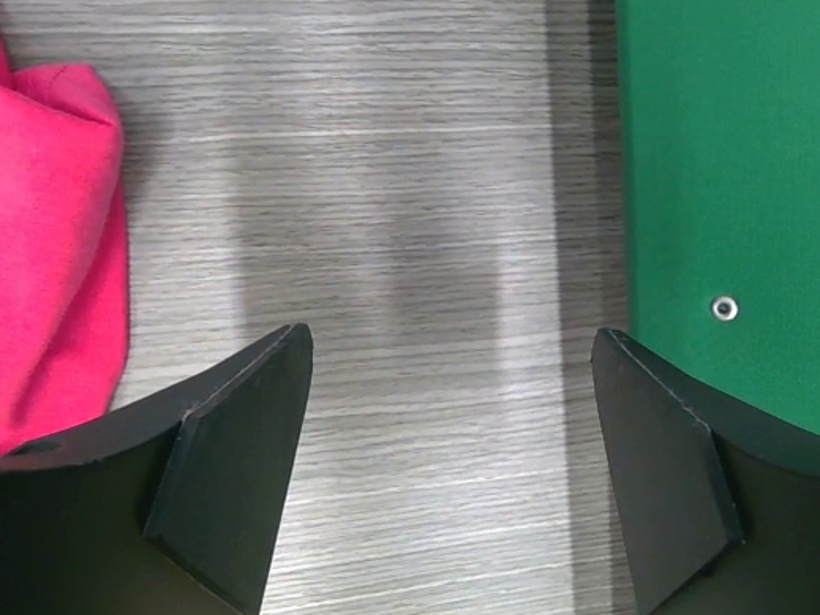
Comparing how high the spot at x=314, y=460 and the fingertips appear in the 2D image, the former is lower.
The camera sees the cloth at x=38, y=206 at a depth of 0.15 m.
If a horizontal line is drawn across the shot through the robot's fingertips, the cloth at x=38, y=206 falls above it.
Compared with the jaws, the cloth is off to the left.
